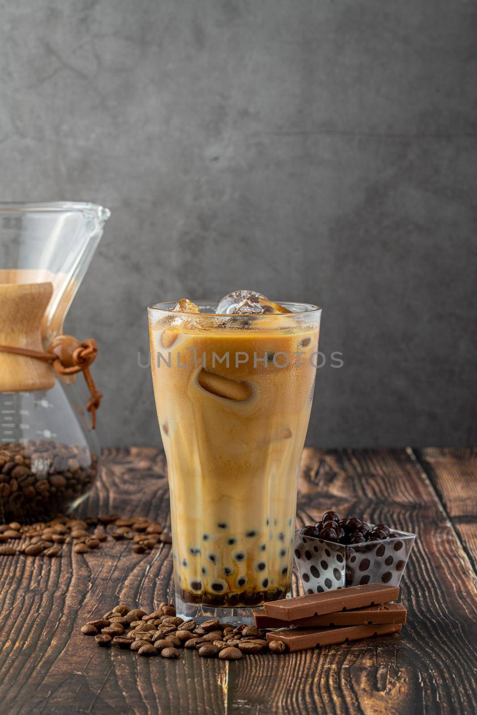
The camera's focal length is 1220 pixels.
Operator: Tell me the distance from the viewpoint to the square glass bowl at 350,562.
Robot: 61 centimeters
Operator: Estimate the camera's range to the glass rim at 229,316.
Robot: 58 centimeters
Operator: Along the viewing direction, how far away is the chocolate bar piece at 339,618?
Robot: 59 centimeters
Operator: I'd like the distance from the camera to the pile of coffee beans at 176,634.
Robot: 58 centimeters
